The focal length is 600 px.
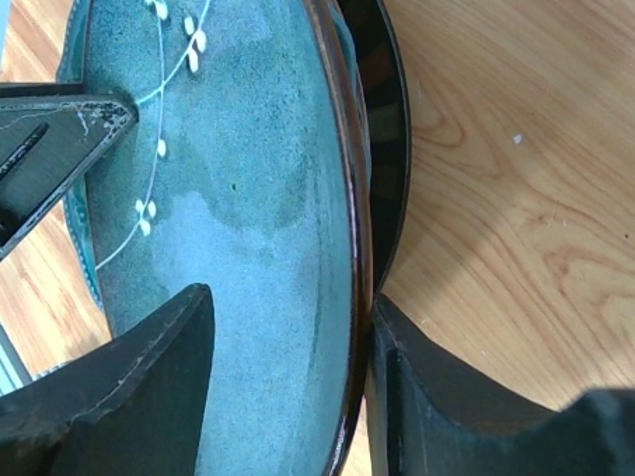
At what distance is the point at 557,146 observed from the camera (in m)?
0.192

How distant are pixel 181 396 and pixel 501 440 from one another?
0.266ft

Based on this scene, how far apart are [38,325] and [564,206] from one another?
41.8cm

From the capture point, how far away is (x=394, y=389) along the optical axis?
0.085 metres

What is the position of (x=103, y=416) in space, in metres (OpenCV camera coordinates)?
(-0.026, 0.021, 0.072)

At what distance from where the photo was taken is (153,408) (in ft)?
0.303

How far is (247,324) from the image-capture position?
16.9cm

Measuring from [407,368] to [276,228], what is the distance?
72mm

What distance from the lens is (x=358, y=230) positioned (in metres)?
0.121

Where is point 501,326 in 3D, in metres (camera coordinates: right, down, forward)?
(0.065, 0.031, 0.215)

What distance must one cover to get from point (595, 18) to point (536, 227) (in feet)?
0.219

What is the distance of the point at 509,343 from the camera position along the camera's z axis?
0.703 feet

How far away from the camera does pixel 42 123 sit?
0.241 m

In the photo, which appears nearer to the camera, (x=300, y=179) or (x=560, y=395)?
(x=300, y=179)

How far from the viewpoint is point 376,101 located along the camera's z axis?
0.667 ft

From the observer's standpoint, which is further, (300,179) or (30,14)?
(30,14)

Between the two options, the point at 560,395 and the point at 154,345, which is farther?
the point at 560,395

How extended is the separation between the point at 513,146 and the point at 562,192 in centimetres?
2.2

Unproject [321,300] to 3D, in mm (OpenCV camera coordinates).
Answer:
(1, 14, 137)

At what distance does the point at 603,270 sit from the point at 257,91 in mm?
120

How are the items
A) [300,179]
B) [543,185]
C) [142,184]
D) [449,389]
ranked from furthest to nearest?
[142,184]
[543,185]
[300,179]
[449,389]

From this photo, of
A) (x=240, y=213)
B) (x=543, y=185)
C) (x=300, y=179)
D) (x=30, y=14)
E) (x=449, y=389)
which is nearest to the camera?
(x=449, y=389)

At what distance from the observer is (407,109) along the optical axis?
0.647ft
